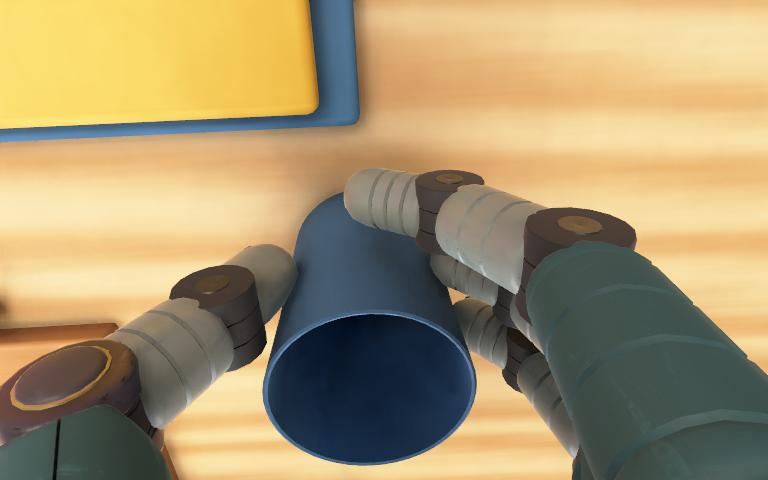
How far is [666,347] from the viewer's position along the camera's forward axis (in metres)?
0.069

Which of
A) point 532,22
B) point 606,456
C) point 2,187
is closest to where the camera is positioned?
point 606,456

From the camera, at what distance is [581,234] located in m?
0.110

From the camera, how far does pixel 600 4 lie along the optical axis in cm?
22.2

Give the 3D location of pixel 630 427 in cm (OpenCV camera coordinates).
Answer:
(3.7, 2.8, 6.3)

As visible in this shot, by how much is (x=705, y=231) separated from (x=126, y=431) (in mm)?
341

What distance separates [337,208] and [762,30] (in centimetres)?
25.4

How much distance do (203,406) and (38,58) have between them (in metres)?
0.262

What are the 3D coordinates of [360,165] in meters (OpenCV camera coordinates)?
(-0.014, -0.045, 0.255)

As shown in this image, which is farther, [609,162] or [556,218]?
[609,162]

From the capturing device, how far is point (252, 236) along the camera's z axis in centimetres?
27.2

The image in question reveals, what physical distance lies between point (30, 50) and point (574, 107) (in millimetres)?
276

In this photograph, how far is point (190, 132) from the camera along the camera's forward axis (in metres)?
0.227

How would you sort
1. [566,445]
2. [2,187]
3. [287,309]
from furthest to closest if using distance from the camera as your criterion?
[2,187]
[287,309]
[566,445]

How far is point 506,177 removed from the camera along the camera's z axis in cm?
26.2

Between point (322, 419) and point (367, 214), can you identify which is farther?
point (322, 419)

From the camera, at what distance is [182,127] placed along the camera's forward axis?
0.223m

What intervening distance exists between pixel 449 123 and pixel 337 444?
0.181 meters

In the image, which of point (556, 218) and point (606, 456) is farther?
point (556, 218)

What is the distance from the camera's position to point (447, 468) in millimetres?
385

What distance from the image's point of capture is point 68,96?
0.197 m

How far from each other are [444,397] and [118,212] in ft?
0.733

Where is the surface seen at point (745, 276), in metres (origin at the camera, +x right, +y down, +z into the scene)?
(0.262, 0.026, 0.304)
